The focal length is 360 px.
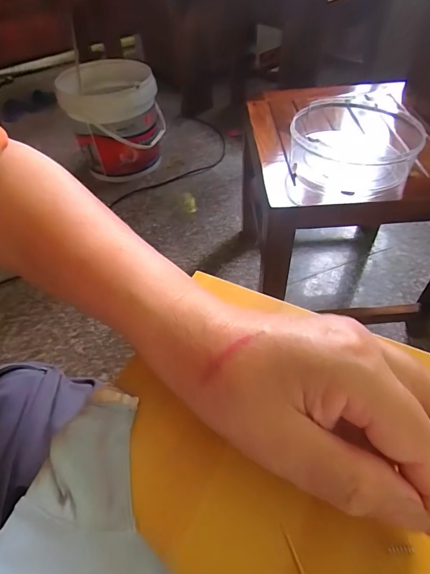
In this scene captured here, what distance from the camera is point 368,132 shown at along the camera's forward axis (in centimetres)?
67.7

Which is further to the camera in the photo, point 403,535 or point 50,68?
point 50,68

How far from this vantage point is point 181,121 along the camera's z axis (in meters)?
1.58

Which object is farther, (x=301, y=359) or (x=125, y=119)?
(x=125, y=119)

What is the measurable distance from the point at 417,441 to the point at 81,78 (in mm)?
1451

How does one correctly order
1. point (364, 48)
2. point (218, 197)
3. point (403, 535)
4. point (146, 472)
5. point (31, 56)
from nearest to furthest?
point (403, 535)
point (146, 472)
point (218, 197)
point (364, 48)
point (31, 56)

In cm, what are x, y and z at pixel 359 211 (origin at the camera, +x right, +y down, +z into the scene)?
(22.4, -11.7, 56.0)

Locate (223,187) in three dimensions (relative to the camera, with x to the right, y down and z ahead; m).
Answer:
(0.031, -0.353, 1.283)

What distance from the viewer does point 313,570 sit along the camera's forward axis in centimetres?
15.0

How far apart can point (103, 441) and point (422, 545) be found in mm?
149

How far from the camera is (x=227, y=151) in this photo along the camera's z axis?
1460 mm

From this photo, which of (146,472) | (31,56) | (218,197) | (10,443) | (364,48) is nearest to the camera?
(146,472)

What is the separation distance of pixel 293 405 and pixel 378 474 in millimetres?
37

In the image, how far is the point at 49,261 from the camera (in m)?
0.22

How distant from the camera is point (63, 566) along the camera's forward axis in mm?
154

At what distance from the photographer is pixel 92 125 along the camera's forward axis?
44.90 inches

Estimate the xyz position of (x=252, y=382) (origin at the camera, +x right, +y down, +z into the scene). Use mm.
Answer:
(14, 36, 136)

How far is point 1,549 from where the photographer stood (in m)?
0.16

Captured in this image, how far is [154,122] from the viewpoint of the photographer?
1247mm

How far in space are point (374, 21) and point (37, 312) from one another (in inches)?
67.22

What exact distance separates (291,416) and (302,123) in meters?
0.63

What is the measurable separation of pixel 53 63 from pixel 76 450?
8.246 feet

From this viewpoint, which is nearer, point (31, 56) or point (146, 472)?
point (146, 472)
